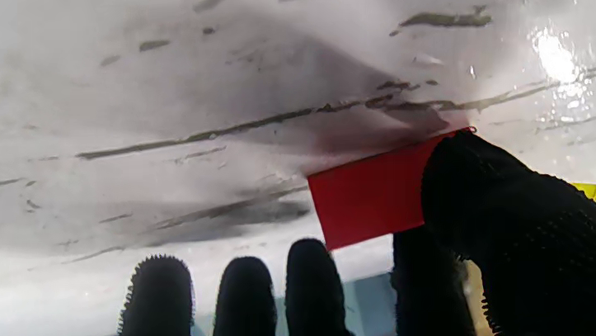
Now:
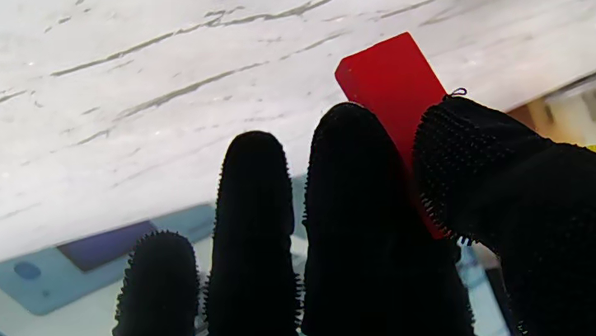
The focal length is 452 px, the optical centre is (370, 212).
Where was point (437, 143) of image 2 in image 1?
on the gripper
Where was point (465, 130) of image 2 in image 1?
on the gripper
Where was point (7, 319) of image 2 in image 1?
out of view
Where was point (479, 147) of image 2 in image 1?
on the gripper
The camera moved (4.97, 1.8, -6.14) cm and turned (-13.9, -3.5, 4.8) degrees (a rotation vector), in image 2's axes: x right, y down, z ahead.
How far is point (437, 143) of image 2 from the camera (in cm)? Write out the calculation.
Same point in image 1: it moves with the camera, so can't triangulate
Depth ≈ 8.7 cm
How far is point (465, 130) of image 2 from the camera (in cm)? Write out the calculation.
Same point in image 1: it moves with the camera, so can't triangulate
Depth ≈ 8.3 cm
